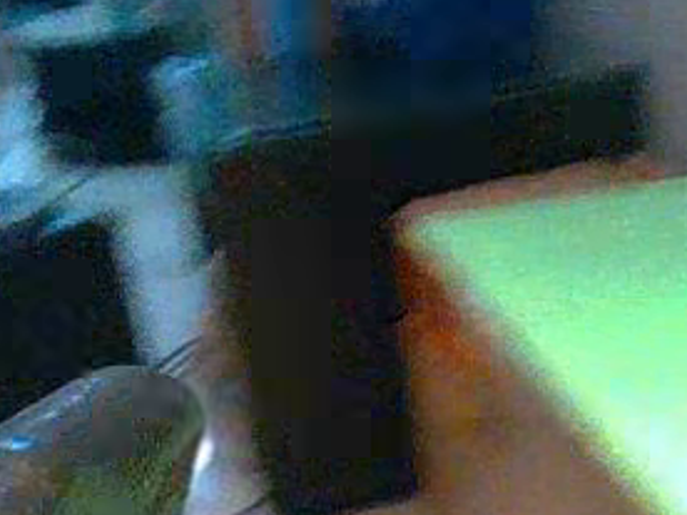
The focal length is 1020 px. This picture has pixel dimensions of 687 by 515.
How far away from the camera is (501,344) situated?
2.048 feet

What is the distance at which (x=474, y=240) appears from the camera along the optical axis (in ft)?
2.512

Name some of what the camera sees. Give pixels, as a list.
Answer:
- dark cabinet (337, 277)

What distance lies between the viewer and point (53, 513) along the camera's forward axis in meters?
0.072

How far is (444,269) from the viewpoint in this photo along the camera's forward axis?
2.374 feet

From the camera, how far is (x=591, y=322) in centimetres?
61.5

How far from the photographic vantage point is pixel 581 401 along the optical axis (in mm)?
528

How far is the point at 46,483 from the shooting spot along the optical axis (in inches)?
2.89

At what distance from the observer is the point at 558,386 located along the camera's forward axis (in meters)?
0.545

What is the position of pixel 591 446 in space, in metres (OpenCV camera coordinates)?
(0.127, 0.097, 0.506)
